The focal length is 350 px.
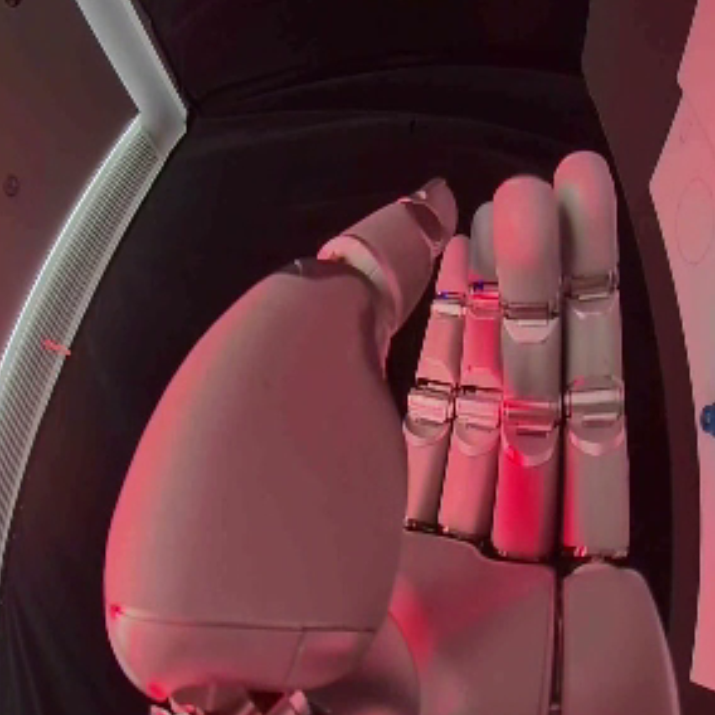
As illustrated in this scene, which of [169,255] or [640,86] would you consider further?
[169,255]

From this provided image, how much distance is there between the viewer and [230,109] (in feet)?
4.089

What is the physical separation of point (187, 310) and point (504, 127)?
0.973 meters

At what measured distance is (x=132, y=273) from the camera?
1.074 metres

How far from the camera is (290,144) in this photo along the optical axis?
40.07 inches

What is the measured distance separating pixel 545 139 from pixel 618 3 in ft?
1.460

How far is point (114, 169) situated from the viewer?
1.137 m

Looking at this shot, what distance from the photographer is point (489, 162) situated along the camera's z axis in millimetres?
761

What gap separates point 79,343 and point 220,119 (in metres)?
0.926

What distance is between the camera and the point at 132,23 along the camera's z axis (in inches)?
40.41

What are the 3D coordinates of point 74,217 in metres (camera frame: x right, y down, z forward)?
(-1.120, -0.417, 1.032)

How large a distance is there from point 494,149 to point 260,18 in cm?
94.2

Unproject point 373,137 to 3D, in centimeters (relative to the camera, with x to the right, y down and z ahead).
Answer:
(4.4, -51.1, 91.0)

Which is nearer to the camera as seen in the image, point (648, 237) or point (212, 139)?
point (648, 237)

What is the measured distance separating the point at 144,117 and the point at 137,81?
0.457 feet

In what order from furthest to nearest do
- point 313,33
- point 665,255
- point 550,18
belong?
point 313,33 → point 550,18 → point 665,255

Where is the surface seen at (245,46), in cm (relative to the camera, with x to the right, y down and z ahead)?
(-45.4, -97.1, 108.7)

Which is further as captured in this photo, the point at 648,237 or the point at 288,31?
the point at 288,31

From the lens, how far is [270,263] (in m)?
0.853

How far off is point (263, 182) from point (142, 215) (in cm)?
62.1

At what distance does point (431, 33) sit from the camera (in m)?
0.868

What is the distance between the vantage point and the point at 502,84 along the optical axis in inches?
32.95

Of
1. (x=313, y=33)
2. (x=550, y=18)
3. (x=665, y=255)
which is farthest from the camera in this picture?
(x=313, y=33)
